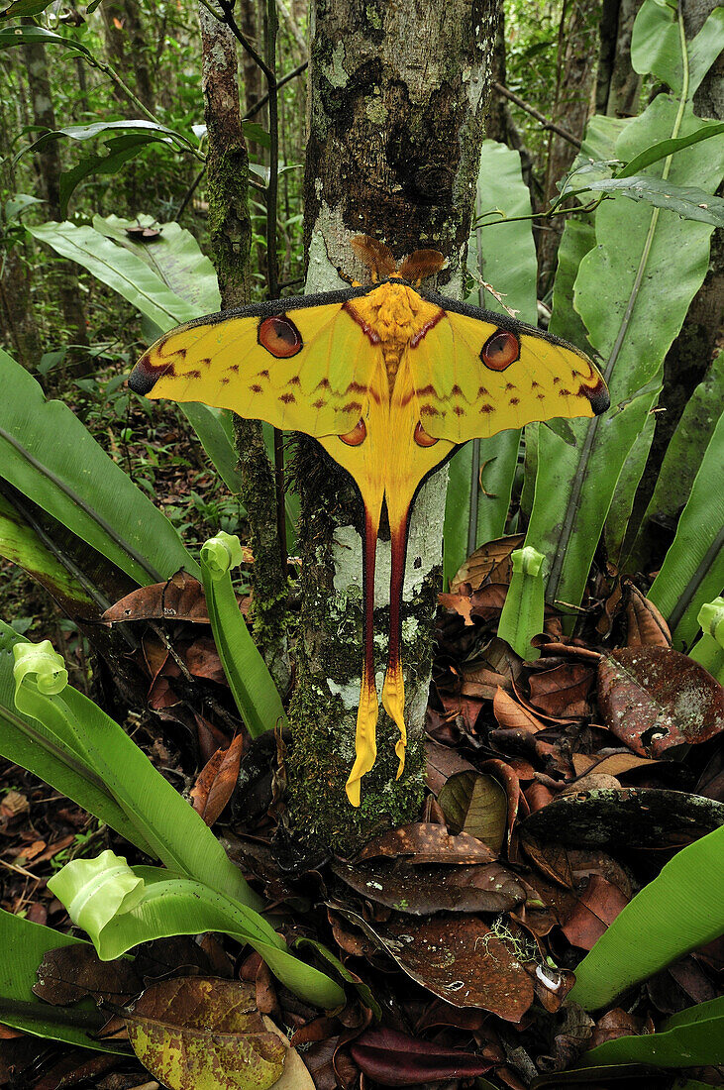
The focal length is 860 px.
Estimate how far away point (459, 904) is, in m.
0.350
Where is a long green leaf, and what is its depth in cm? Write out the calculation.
Location: (631, 348)
Endpoints: (557, 597), (687, 108)
Apparent span = sqrt((687 - 557)^2 + (597 - 108)^2) = 506 px
Real span ≈ 30.9 cm
Depth = focal length * real span / apparent span = 860 * 30.9 / 506 = 52.5 cm
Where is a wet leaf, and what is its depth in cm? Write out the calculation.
Location: (456, 961)
Endpoints: (336, 907), (531, 996)
Apparent span = sqrt((531 - 336)^2 + (996 - 907)^2) = 214 px
Real span ≈ 8.4 cm
Depth = focal length * real span / apparent span = 860 * 8.4 / 214 = 33.8 cm
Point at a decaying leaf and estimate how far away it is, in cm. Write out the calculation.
Location: (435, 886)
Endpoints: (332, 869), (524, 893)
Apparent span = sqrt((524 - 332)^2 + (893 - 869)^2) = 193 px
Real span ≈ 8.0 cm
Depth = focal length * real span / apparent span = 860 * 8.0 / 193 = 35.6 cm
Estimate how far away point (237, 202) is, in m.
0.430
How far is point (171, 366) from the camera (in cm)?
27.8
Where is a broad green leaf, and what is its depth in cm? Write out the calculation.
Location: (518, 293)
Endpoints: (450, 578), (508, 150)
Apparent span = sqrt((508 - 450)^2 + (578 - 150)^2) = 432 px
Real span ≈ 28.3 cm
Depth = focal length * real span / apparent span = 860 * 28.3 / 432 = 56.3 cm
